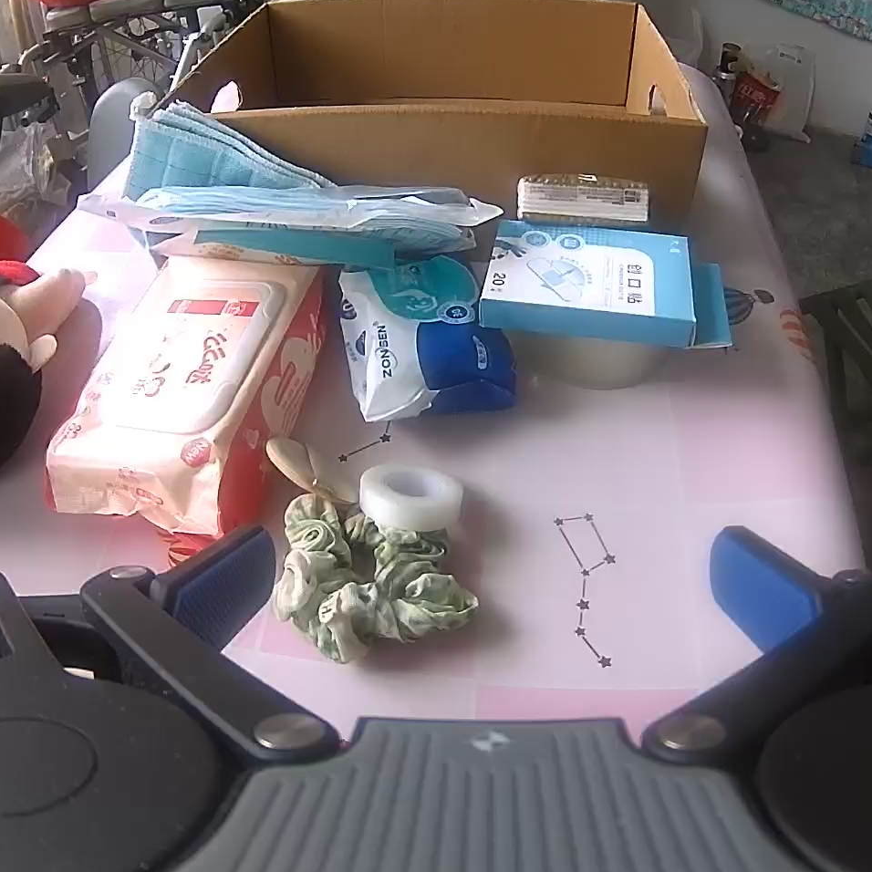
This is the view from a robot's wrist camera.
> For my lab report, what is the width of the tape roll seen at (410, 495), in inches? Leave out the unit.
1.9
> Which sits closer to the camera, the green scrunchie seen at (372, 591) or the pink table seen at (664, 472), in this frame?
green scrunchie
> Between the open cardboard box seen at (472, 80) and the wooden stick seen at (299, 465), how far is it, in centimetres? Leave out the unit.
49.0
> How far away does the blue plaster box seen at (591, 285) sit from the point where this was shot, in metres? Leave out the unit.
0.357
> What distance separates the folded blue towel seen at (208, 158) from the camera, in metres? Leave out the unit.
0.401
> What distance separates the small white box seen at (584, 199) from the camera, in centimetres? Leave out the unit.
38.4
